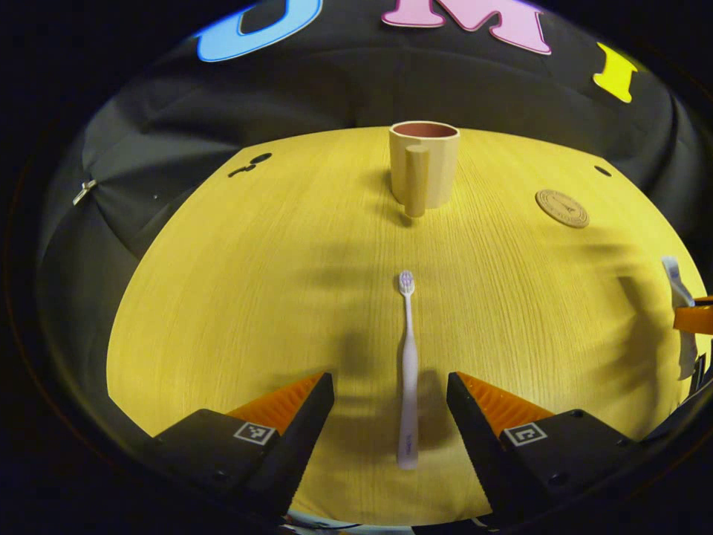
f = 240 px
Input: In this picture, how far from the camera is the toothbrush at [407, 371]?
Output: around 6.0 inches
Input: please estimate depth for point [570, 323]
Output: around 5.7 inches
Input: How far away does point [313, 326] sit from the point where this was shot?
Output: around 7.6 inches
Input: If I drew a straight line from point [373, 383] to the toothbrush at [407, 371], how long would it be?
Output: around 1.1 inches
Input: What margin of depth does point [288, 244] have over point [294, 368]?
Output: around 3.5 inches
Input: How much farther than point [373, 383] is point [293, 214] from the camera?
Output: around 5.5 inches
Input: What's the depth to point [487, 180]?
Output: around 11.3 inches
